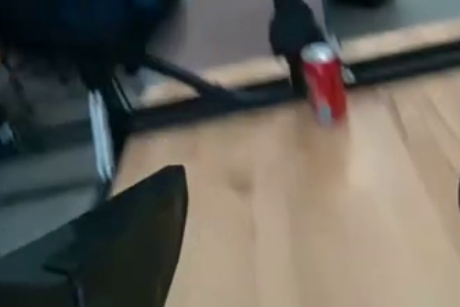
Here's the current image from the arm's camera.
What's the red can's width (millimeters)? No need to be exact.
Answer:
Around 59 mm across.
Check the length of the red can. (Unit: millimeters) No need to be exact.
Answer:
It measures roughly 133 mm.
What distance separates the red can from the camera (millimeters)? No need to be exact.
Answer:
728 mm from the camera.
